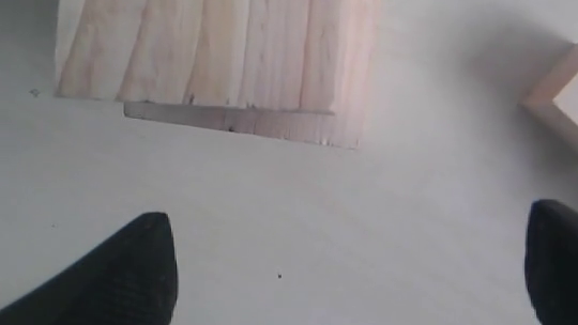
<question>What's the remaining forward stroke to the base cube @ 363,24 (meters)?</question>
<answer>0.067</answer>
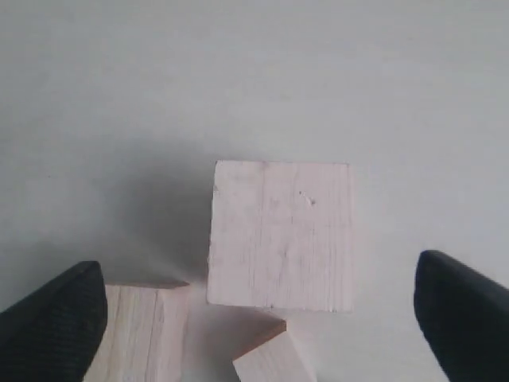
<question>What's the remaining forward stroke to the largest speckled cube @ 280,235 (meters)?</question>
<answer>0.082</answer>
